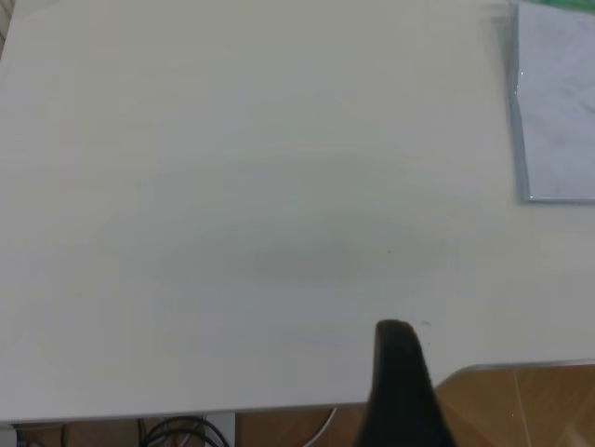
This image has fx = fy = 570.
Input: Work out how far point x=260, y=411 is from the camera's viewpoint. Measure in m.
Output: It's about 0.454 m away.
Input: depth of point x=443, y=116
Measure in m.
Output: 0.565 m from the camera.
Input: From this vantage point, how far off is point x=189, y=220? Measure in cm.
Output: The depth is 52.1 cm.
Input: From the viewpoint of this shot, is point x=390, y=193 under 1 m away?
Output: Yep
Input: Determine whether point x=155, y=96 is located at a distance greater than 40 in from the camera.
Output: Nope
